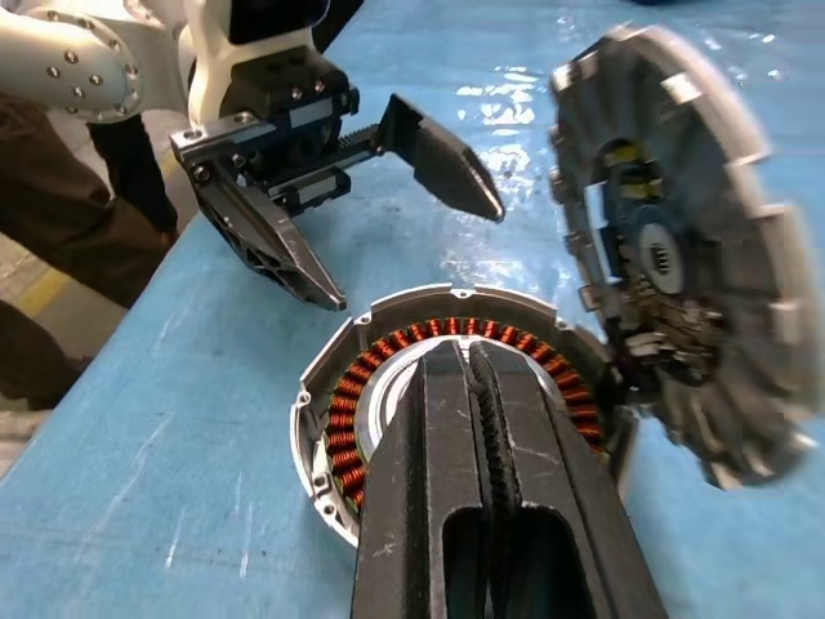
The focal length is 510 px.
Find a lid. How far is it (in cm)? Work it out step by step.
Pixel: (698, 289)
Edge pixels: (597, 42), (783, 472)
Apparent span = sqrt((783 - 597)^2 + (472 - 42)^2) = 469 px
Real span: about 8.5 cm
Depth = focal length * real span / apparent span = 510 * 8.5 / 469 = 9.2 cm
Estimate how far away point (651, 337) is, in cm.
12.2
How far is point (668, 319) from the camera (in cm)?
11.2
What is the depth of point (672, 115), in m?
0.086
